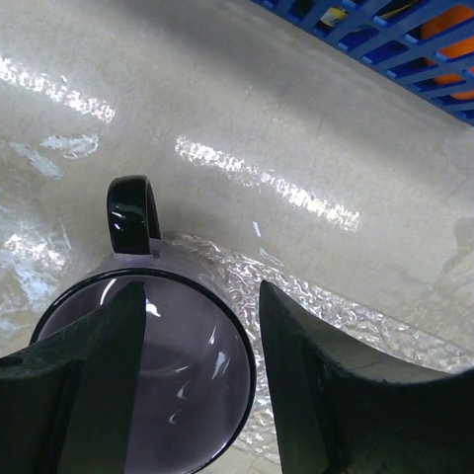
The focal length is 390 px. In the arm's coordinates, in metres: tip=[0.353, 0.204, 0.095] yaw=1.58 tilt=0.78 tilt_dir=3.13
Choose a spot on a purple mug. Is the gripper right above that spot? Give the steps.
Purple mug: at (196, 377)
Spot straight below the gripper: (201, 289)
Error right in the picture ≈ -0.003 m
Error up in the picture ≈ -0.063 m
Picture right, in the arm's axes = (cos(yaw), sin(yaw)) = (cos(1.58), sin(1.58)) = (-0.009, 1.000)
Picture up, in the arm's axes = (-sin(yaw), cos(yaw)) = (-1.000, -0.009)
Move = error right × picture right + error up × picture up = -0.003 × (-0.009, 1.000) + (-0.063) × (-1.000, -0.009) = (0.063, -0.002) m
Target = tip + move = (0.353, 0.204) + (0.063, -0.002) = (0.416, 0.202) m
Distance to move = √(0.063² + (-0.002)²) = 0.063 m
Lined up (within 0.02 m)? 0.063 ≥ 0.02, so no
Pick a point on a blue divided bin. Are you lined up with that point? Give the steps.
Blue divided bin: at (405, 49)
Spot straight below the gripper: (201, 289)
Error right in the picture ≈ 0.093 m
Error up in the picture ≈ 0.103 m
Picture right, in the arm's axes = (cos(yaw), sin(yaw)) = (cos(1.58), sin(1.58)) = (-0.009, 1.000)
Picture up, in the arm's axes = (-sin(yaw), cos(yaw)) = (-1.000, -0.009)
Move = error right × picture right + error up × picture up = 0.093 × (-0.009, 1.000) + 0.103 × (-1.000, -0.009) = (-0.104, 0.092) m
Target = tip + move = (0.353, 0.204) + (-0.104, 0.092) = (0.249, 0.296) m
Distance to move = √((-0.104)² + 0.092²) = 0.139 m
Lined up (within 0.02 m)? 0.139 ≥ 0.02, so no
